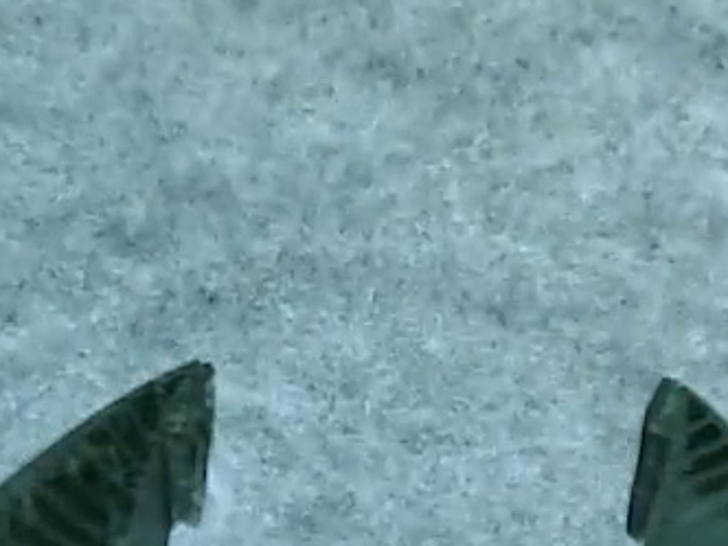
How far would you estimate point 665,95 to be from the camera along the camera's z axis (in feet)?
0.581

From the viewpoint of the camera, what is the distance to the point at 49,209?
0.538ft

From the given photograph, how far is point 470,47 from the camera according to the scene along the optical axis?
0.172 metres

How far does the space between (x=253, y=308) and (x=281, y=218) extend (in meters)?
0.016

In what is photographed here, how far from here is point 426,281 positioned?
0.570 feet

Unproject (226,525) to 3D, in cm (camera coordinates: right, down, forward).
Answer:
(-2.4, 4.3, 17.2)

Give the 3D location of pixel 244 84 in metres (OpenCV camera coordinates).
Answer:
(-0.020, -0.032, 0.167)

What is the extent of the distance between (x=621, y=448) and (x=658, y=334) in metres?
0.021

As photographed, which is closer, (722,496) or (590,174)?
(722,496)

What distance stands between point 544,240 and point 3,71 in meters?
0.098

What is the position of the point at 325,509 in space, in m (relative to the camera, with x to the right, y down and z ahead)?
(-0.007, 0.041, 0.174)

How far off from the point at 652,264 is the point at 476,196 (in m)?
0.033

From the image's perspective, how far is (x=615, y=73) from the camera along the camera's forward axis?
0.176 metres

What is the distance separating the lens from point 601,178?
17.6 cm

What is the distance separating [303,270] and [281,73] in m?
0.034

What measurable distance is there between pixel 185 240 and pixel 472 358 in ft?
0.178

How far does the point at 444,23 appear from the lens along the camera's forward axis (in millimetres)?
171

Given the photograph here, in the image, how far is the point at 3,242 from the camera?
16.3 cm

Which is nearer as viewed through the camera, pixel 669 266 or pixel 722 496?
pixel 722 496

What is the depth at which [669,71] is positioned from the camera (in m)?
0.177
